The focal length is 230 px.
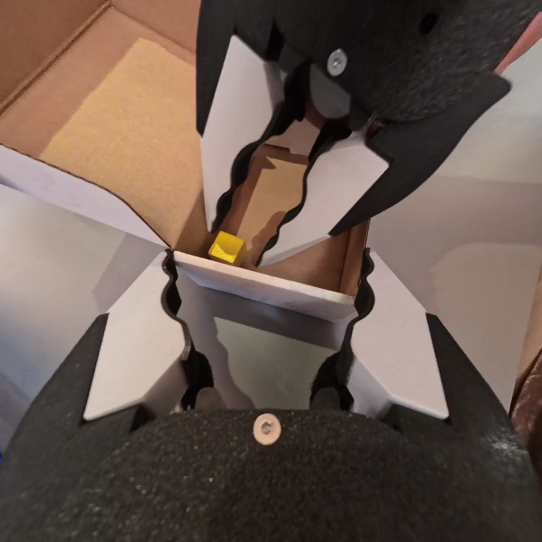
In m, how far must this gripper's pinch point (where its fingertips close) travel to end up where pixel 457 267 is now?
0.147

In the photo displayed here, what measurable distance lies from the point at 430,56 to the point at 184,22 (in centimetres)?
16.6

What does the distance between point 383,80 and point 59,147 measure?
15.5 centimetres

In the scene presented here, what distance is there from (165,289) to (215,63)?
3.52 inches

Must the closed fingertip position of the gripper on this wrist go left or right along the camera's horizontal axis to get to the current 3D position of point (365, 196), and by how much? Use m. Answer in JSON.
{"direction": "right", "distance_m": 0.039}

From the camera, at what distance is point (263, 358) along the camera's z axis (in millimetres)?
155

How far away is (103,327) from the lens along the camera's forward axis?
7.9cm

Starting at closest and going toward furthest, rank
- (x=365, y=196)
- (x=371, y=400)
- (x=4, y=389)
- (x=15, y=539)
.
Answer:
(x=15, y=539) → (x=371, y=400) → (x=365, y=196) → (x=4, y=389)

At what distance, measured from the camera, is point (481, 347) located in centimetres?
15.6

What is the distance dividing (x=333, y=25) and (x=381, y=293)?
9.0 cm

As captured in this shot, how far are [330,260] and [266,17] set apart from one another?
137 mm

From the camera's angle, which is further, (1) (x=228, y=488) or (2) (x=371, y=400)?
(2) (x=371, y=400)

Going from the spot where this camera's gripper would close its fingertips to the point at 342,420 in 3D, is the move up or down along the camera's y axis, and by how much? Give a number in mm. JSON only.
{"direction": "down", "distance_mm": 48}

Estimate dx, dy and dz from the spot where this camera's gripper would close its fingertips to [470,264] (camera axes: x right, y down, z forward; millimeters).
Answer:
(156, 10, 25)

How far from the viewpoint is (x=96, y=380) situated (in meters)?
0.063

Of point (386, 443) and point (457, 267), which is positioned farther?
point (457, 267)

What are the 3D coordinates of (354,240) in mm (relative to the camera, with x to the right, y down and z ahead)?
(61, -22, 166)

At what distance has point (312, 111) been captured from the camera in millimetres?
110

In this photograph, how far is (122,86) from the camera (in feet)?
0.457

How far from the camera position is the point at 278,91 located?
8.7 cm

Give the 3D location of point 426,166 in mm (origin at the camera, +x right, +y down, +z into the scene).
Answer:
(55, -37, 80)

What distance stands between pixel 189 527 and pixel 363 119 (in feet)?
0.369

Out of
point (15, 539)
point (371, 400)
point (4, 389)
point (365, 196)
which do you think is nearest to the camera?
point (15, 539)

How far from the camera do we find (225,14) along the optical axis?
0.075 metres

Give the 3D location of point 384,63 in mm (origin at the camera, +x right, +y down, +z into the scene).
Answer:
(33, -60, 66)

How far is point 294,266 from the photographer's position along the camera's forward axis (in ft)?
0.580

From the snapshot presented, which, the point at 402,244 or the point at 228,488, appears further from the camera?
the point at 402,244
